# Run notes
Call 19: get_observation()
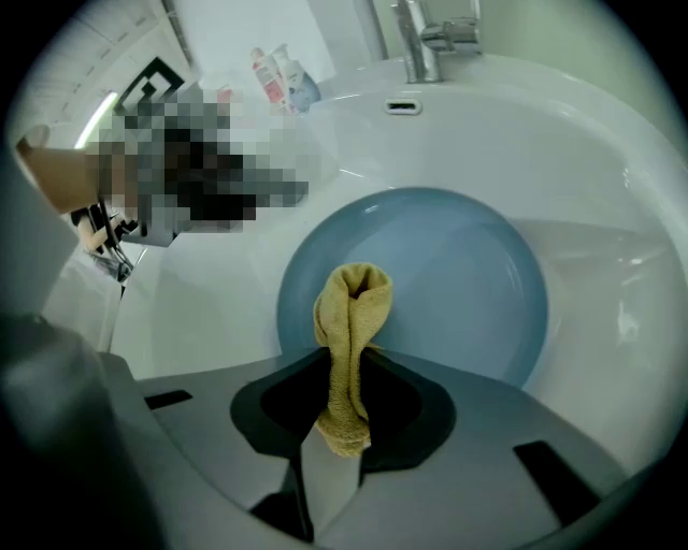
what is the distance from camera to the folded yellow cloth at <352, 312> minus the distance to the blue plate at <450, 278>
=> -3.9 cm
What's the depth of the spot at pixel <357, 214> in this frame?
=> 19.7 cm
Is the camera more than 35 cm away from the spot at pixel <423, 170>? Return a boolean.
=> false
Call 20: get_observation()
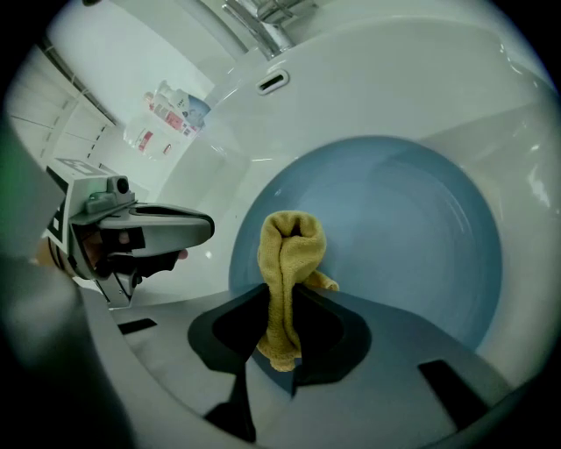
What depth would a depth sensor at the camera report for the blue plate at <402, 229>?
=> 9.3 cm
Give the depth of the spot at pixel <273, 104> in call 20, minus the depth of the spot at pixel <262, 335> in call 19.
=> -6.6 cm
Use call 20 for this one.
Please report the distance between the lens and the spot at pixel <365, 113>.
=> 8.9 cm
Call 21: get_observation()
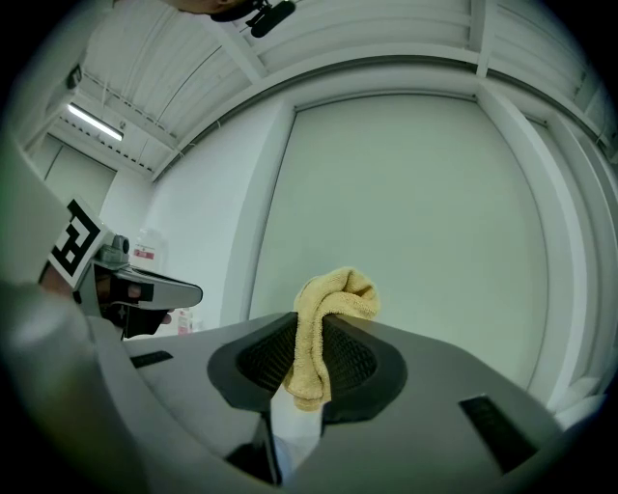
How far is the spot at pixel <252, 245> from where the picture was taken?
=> 71.1 cm
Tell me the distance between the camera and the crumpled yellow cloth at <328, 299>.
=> 10.7 cm
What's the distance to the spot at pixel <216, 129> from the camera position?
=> 120.0 cm
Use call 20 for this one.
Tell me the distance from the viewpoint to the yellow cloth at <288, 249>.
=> 10.2 cm
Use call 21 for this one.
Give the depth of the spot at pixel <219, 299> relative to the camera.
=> 57.2 cm
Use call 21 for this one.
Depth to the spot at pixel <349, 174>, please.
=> 63.7 cm
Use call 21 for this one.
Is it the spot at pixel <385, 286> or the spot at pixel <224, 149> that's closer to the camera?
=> the spot at pixel <385, 286>
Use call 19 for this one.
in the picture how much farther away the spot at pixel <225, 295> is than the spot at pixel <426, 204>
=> 8.0 cm
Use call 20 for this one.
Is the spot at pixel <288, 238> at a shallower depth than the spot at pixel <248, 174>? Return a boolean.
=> true
